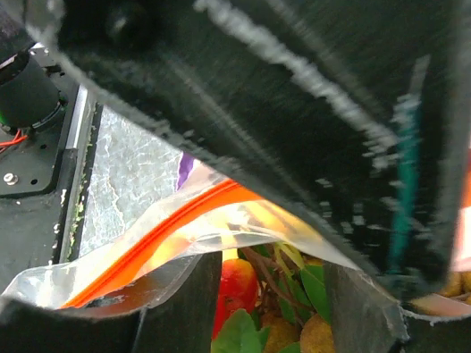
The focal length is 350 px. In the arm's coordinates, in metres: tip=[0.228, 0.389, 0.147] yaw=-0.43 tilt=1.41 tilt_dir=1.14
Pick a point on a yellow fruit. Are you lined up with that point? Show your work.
Yellow fruit: at (317, 348)
Going straight down, the gripper lands at: (270, 267)
Offset right in the image ≈ 0.024 m
Offset up in the image ≈ -0.042 m
Image right, in the arm's axes = (cos(yaw), sin(yaw)) = (cos(-0.43), sin(-0.43)) = (0.909, -0.417)
Image up, in the arm's axes = (-sin(yaw), cos(yaw)) = (0.417, 0.909)
Move = offset right * image right + offset up * image up = 0.024 * (0.909, -0.417) + (-0.042) * (0.417, 0.909) = (0.004, -0.048) m
Target = tip + move = (0.228, 0.389) + (0.004, -0.048) = (0.232, 0.341) m
Length of the move = sqrt(0.004^2 + (-0.048)^2) = 0.048 m
Lined up (within 0.02 m)? 0.048 >= 0.02, so no
